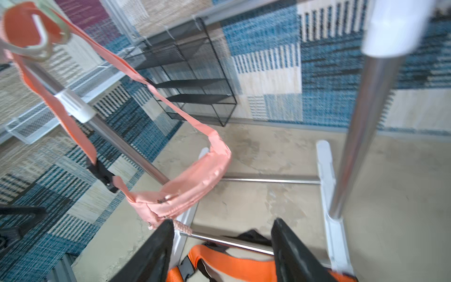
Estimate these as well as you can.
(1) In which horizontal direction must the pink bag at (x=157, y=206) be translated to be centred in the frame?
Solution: right
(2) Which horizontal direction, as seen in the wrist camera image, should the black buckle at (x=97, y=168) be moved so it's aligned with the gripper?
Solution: right
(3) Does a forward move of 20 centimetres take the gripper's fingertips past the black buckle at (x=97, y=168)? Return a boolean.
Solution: true
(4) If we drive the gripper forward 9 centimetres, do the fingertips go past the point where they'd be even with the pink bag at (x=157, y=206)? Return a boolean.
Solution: false
